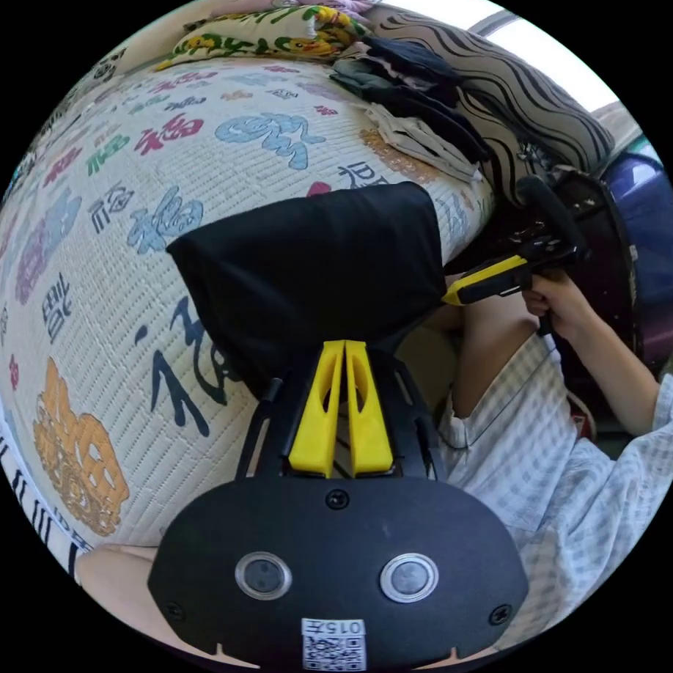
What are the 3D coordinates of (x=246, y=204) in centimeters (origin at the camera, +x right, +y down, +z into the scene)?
(-9.6, -14.0, 18.0)

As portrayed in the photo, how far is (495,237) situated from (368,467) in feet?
2.27

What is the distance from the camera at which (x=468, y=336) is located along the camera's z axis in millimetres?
250

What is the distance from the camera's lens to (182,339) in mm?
145

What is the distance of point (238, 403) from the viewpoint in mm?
154

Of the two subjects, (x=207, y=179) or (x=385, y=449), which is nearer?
(x=385, y=449)

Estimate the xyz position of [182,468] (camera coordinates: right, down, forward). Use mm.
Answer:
(-134, 113, 126)

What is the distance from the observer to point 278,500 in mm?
44

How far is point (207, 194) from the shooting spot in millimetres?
166

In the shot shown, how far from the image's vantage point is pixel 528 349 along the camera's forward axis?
0.18 meters

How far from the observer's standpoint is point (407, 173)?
0.920ft

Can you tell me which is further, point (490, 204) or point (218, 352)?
point (490, 204)

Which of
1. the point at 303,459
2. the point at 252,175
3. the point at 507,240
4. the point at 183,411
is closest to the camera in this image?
the point at 303,459

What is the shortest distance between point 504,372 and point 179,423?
1.104ft

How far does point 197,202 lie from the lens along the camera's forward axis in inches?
6.33

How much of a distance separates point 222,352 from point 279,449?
120mm

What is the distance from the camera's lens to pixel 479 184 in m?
0.41

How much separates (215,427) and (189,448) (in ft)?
0.11

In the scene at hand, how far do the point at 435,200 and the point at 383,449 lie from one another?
0.39 meters

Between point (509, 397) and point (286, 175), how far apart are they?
37.2 cm

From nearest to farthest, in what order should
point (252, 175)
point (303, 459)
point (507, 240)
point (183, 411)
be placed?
point (303, 459) < point (183, 411) < point (252, 175) < point (507, 240)

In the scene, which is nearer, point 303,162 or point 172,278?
point 172,278

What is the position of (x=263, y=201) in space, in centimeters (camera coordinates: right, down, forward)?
(-8.0, -14.5, 18.7)
